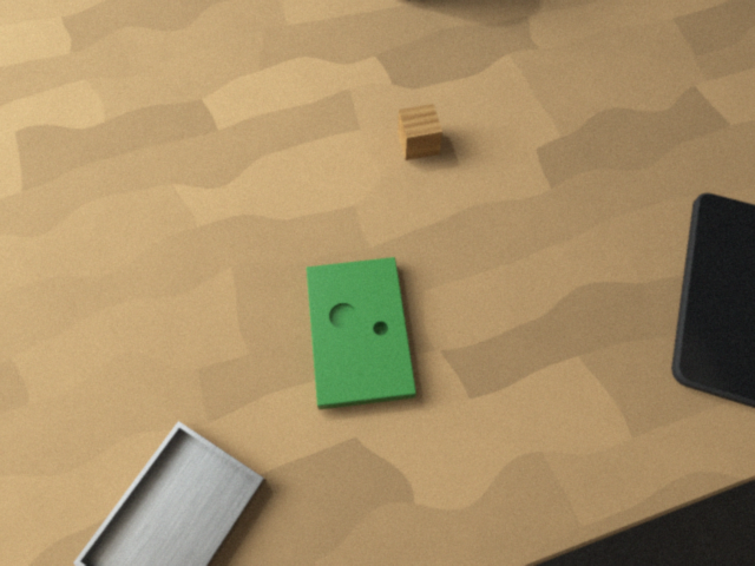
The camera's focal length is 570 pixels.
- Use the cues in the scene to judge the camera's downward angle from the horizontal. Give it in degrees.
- ~65 deg
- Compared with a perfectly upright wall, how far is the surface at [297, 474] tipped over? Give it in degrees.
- ~90 deg
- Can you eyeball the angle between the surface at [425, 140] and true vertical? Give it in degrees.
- ~1 deg
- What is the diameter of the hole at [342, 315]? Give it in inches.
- ~0.7 inches
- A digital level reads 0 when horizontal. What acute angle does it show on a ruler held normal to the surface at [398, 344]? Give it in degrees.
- ~90 deg
